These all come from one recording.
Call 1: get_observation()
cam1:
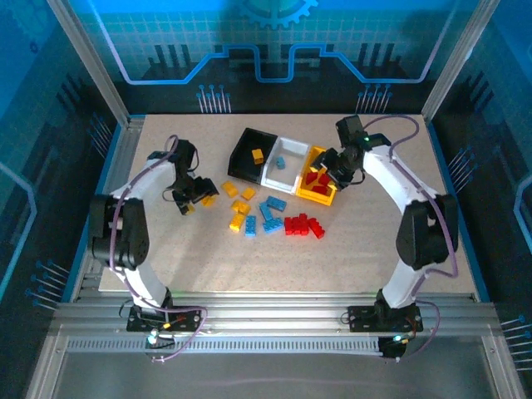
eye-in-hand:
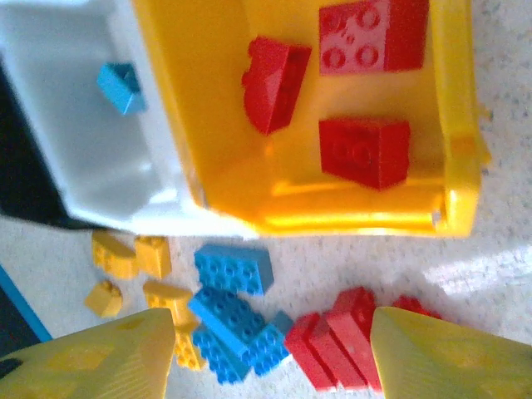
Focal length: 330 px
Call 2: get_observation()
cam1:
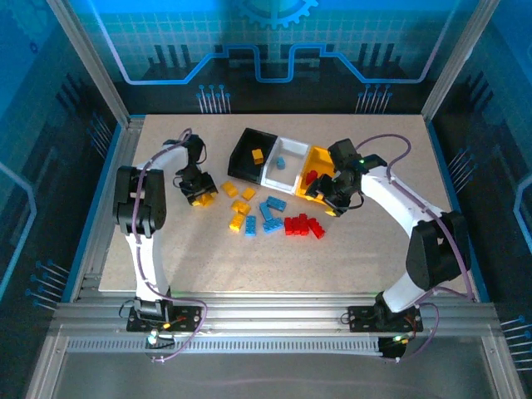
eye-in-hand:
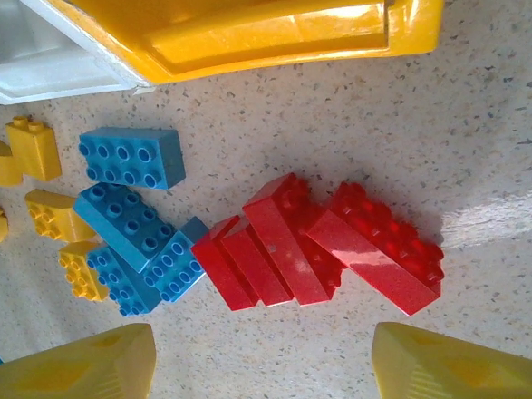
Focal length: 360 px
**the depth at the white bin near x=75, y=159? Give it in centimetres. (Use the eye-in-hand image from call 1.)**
22.4cm

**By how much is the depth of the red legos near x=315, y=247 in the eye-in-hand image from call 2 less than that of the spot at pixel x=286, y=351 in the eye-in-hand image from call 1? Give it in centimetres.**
8.3cm

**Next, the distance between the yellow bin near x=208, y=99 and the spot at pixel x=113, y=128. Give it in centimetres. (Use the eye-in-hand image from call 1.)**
12.2cm

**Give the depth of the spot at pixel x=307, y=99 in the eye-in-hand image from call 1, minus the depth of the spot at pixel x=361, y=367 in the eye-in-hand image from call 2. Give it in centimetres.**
-4.2cm

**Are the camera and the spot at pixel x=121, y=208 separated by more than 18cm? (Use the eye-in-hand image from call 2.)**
yes

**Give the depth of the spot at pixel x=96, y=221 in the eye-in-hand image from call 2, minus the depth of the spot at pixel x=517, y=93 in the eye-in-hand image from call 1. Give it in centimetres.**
8.1cm

